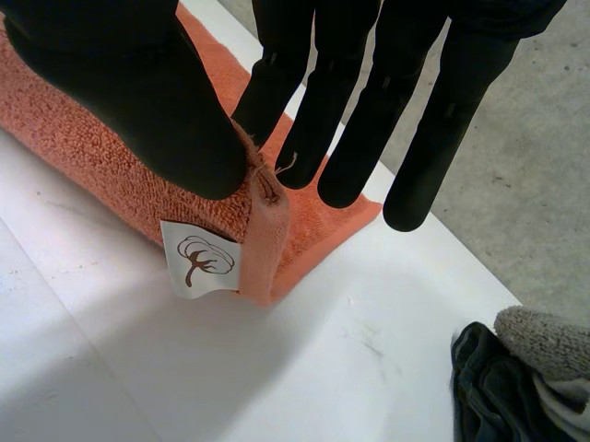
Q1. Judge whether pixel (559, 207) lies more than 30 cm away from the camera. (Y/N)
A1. Y

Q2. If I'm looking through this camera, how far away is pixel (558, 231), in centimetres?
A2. roughly 52.6 cm

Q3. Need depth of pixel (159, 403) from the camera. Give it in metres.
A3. roughly 0.158 m

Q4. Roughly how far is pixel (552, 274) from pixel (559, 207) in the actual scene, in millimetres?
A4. roughly 105 mm

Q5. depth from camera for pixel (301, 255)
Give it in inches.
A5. roughly 11.1 in

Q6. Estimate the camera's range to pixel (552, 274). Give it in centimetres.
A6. roughly 54.5 cm

